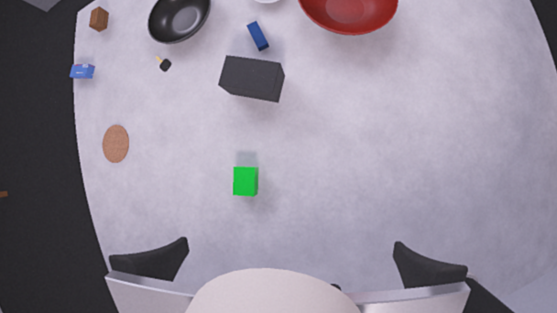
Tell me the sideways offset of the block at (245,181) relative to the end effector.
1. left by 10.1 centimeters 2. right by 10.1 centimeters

1.

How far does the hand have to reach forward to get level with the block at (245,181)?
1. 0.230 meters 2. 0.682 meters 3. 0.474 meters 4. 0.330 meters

4.

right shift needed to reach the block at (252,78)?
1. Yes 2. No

2.

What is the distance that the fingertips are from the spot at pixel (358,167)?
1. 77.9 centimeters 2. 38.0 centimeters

2.

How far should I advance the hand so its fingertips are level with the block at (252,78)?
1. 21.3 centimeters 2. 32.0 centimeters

2.

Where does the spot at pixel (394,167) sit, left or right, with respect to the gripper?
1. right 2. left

1.

